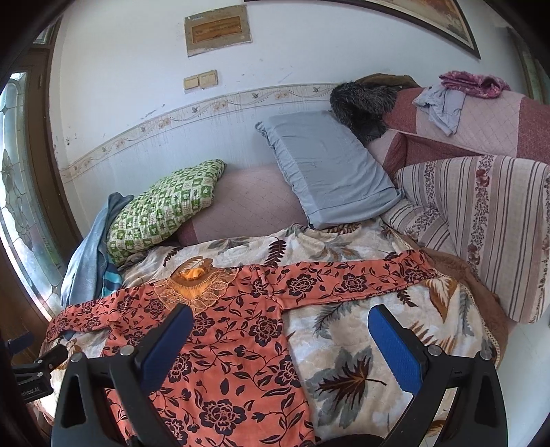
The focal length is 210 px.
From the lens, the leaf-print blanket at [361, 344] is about thirty-five centimetres away.
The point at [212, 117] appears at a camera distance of eighty-six centimetres.
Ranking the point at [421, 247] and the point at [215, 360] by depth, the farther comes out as the point at [421, 247].
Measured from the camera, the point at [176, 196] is sixty-nine centimetres away.
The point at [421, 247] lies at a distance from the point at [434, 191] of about twenty-one centimetres.
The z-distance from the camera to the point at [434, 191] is fifty-seven centimetres.
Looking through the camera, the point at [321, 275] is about fifty-three centimetres away.
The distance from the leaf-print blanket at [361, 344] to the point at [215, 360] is twenty-nine centimetres.
